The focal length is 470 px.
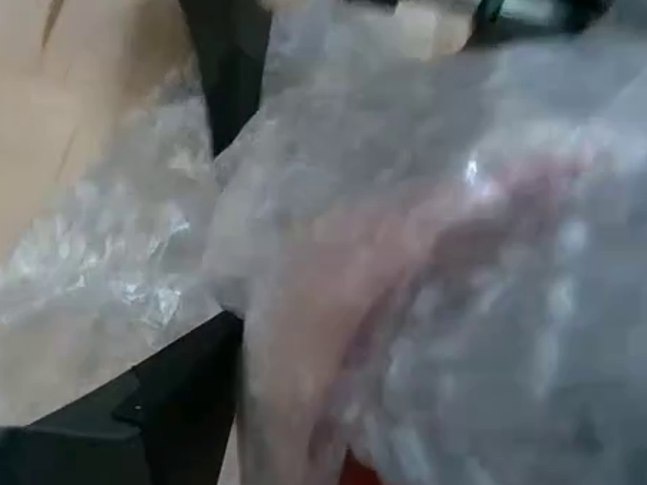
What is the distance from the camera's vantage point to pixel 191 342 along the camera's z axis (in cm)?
8.5

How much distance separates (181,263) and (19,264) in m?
0.051

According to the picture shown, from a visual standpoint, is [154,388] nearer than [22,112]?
Yes

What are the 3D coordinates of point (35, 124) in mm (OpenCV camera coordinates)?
(-102, -42, 161)

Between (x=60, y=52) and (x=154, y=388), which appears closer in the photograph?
(x=154, y=388)

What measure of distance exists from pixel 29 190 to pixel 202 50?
0.075 metres

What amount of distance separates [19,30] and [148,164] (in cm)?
7.2

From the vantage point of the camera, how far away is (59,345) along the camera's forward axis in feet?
0.463

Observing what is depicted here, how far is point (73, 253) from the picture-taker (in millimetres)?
151

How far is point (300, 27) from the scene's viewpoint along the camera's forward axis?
182 millimetres

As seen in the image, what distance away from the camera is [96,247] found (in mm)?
154

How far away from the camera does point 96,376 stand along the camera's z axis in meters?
0.141

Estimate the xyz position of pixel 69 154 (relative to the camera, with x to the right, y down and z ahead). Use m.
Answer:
(-0.090, -0.031, 0.161)

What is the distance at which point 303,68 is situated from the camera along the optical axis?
175mm

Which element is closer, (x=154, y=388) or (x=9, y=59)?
(x=154, y=388)

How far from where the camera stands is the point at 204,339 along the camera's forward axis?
0.087m

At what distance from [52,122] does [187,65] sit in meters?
0.054

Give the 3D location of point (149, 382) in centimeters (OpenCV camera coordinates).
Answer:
(-2.6, 2.1, 6.8)

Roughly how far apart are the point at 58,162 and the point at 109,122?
0.023 m

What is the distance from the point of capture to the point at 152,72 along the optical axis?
0.581 ft
